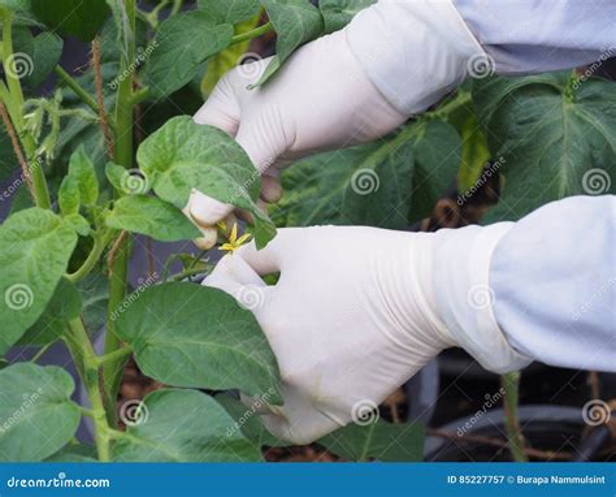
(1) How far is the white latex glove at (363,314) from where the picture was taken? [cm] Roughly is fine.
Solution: 93 centimeters
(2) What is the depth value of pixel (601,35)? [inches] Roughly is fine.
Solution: 38 inches
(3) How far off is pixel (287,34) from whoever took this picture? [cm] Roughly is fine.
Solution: 93 centimeters
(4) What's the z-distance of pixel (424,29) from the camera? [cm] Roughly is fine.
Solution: 98 centimeters
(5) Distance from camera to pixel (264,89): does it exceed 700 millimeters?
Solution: yes
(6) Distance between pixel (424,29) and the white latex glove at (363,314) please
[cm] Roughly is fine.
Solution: 18 centimeters
